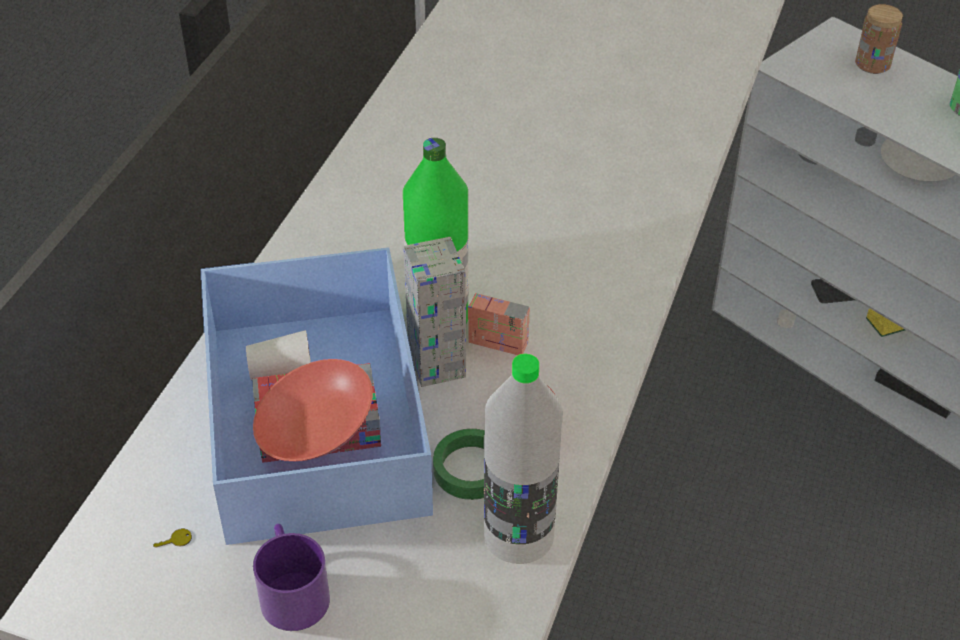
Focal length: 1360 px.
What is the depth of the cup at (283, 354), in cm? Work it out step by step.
Real size ≈ 8.2 cm
Edge pixels: (248, 364), (308, 348)
Size in pixels = √((308 - 248)² + (364 - 348)²) = 62 px
Distance = focal length × real size / size in pixels = 1360 × 8.2 / 62 = 179.9 cm
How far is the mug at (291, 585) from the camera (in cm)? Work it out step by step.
Real size ≈ 11.2 cm
Edge pixels: (285, 534), (297, 630)
Size in pixels = √((297 - 285)² + (630 - 534)²) = 97 px
Distance = focal length × real size / size in pixels = 1360 × 11.2 / 97 = 157.0 cm
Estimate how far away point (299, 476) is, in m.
1.623
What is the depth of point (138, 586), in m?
1.645
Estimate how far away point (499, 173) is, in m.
2.212
